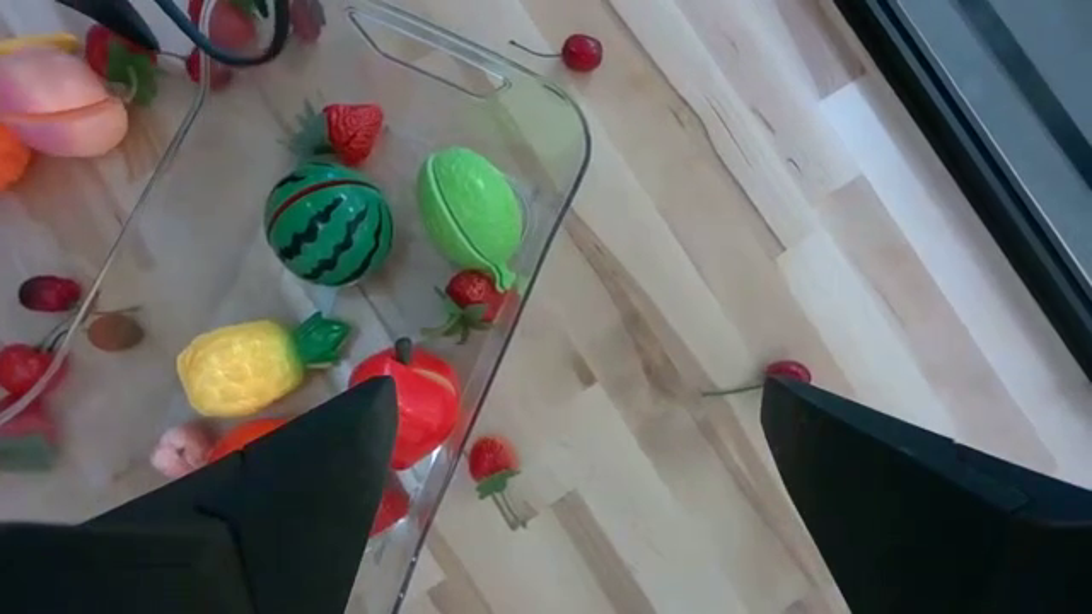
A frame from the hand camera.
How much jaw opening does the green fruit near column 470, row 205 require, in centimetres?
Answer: roughly 6.8 cm
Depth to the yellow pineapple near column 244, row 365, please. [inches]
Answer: roughly 10.4 in
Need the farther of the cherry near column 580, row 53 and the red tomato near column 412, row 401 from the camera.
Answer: the cherry
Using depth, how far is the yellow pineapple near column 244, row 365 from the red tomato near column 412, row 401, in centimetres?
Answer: roughly 8.2 cm
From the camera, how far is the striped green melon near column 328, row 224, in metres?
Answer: roughly 0.266 m
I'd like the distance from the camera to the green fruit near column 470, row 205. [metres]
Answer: roughly 0.287 m
